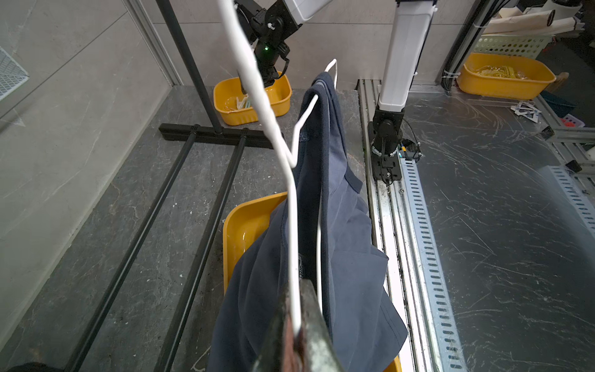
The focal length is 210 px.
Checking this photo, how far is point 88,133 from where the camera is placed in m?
0.535

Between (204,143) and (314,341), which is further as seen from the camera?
(204,143)

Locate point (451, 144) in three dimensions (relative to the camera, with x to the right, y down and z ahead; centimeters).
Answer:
(44.7, -8.9, 60.4)

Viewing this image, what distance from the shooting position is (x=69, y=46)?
49.3 centimetres

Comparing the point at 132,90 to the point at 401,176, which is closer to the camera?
the point at 401,176

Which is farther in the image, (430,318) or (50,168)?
(50,168)

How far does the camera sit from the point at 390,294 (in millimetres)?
415

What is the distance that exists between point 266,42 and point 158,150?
44.4 centimetres

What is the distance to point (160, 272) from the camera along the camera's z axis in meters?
0.445

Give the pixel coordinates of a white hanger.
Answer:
[291,225]

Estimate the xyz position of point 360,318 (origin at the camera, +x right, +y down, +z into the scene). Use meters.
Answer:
(0.088, 0.184, 0.291)

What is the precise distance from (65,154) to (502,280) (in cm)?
99.1

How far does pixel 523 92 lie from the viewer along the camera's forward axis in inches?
25.83

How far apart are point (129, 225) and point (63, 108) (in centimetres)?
29.4

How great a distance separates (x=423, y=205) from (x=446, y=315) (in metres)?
0.216

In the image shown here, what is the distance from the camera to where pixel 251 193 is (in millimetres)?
542

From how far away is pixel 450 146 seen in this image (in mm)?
601

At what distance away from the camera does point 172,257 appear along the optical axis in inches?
18.17
